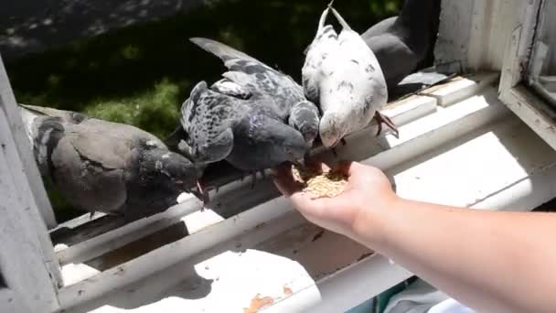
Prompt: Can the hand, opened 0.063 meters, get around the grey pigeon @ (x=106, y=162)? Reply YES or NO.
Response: NO

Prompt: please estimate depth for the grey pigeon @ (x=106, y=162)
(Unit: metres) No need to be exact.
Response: 1.2 meters

